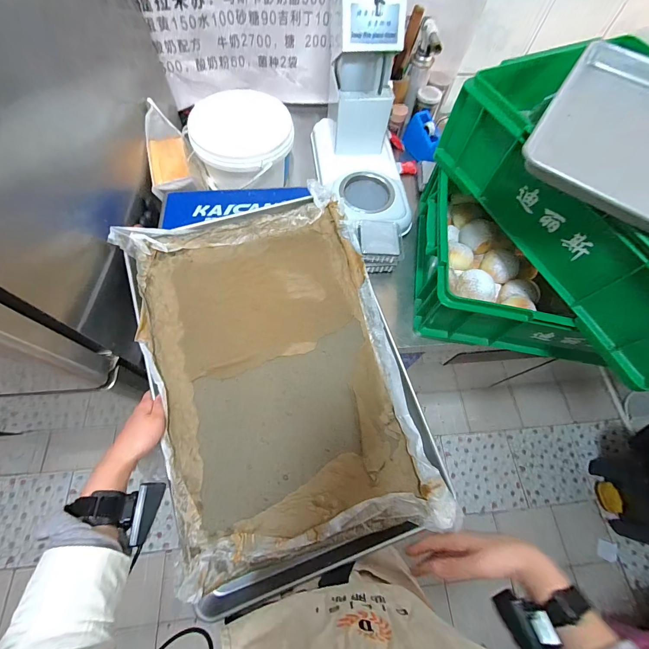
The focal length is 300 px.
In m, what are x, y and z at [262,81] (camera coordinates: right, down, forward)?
(-0.179, -0.700, 0.880)

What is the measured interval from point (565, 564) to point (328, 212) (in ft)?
5.006

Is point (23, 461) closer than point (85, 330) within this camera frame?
No

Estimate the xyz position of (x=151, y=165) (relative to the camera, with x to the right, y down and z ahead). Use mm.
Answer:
(-367, -337, 647)

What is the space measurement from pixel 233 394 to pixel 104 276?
0.299 m

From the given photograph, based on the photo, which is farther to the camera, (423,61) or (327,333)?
(423,61)

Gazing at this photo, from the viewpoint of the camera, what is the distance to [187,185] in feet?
2.176

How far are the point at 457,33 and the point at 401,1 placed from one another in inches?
13.32

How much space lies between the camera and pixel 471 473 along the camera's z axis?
4.051ft

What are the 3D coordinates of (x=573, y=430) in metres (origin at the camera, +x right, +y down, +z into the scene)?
(1.078, 0.457, 1.317)

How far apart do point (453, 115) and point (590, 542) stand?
61.90 inches

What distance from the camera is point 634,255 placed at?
0.410 metres

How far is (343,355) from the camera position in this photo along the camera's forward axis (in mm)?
503

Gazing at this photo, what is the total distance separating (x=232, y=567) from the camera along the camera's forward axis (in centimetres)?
41.2

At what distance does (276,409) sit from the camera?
18.69 inches

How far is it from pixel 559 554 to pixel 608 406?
26.08 inches

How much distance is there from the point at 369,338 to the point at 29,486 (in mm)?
1414

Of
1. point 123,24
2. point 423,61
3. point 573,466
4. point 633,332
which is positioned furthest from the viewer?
point 573,466

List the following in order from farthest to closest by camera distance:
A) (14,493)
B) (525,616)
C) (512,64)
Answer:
(14,493)
(512,64)
(525,616)

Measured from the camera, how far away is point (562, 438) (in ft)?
4.283

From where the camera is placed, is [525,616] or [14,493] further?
[14,493]

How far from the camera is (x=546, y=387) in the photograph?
136.9cm

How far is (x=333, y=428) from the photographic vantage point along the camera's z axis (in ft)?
1.549
